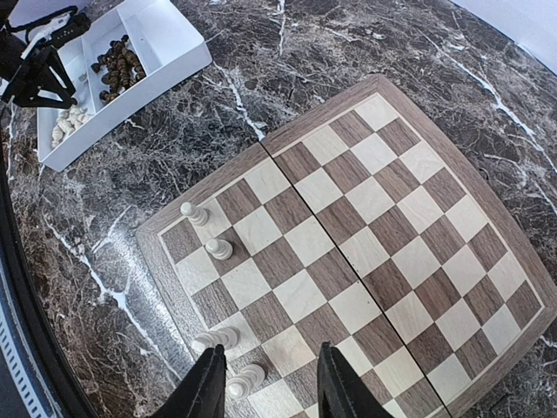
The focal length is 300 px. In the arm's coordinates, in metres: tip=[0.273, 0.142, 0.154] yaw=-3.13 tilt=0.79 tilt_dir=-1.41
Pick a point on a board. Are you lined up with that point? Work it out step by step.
Board: at (378, 248)
Where the gripper would land if lowered vertically: (296, 334)
Offset right in the image ≈ 0.063 m
Offset up in the image ≈ 0.061 m
Image right, in the arm's axes = (cos(yaw), sin(yaw)) = (cos(-3.13), sin(-3.13)) = (-1.000, -0.012)
Image up, in the arm's axes = (-sin(yaw), cos(yaw)) = (0.012, -1.000)
Move = offset right * image right + offset up * image up = 0.063 * (-1.000, -0.012) + 0.061 * (0.012, -1.000) = (-0.062, -0.062) m
Goal = tip + move = (0.273, 0.142) + (-0.062, -0.062) = (0.211, 0.080) m
Distance to move = sqrt((-0.062)^2 + (-0.062)^2) = 0.088 m
Lined up (within 0.02 m)? 0.088 >= 0.02, so no
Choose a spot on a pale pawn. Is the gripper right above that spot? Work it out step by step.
Pale pawn: at (250, 376)
Where the gripper would land if lowered vertically: (296, 334)
Offset right in the image ≈ -0.035 m
Offset up in the image ≈ -0.034 m
Image right, in the arm's axes = (cos(yaw), sin(yaw)) = (cos(-3.13), sin(-3.13)) = (-1.000, -0.012)
Image up, in the arm's axes = (-sin(yaw), cos(yaw)) = (0.012, -1.000)
Move = offset right * image right + offset up * image up = -0.035 * (-1.000, -0.012) + (-0.034) * (0.012, -1.000) = (0.035, 0.034) m
Goal = tip + move = (0.273, 0.142) + (0.035, 0.034) = (0.308, 0.176) m
Distance to move = sqrt(0.035^2 + 0.034^2) = 0.049 m
Lined up (within 0.02 m)? 0.049 >= 0.02, so no
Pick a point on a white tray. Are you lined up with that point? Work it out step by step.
White tray: at (171, 50)
Where the gripper would land if lowered vertically: (296, 334)
Offset right in the image ≈ -0.164 m
Offset up in the image ≈ 0.352 m
Image right, in the arm's axes = (cos(yaw), sin(yaw)) = (cos(-3.13), sin(-3.13)) = (-1.000, -0.012)
Image up, in the arm's axes = (-sin(yaw), cos(yaw)) = (0.012, -1.000)
Move = offset right * image right + offset up * image up = -0.164 * (-1.000, -0.012) + 0.352 * (0.012, -1.000) = (0.168, -0.350) m
Goal = tip + move = (0.273, 0.142) + (0.168, -0.350) = (0.441, -0.208) m
Distance to move = sqrt(0.168^2 + (-0.350)^2) = 0.388 m
Lined up (within 0.02 m)? 0.388 >= 0.02, so no
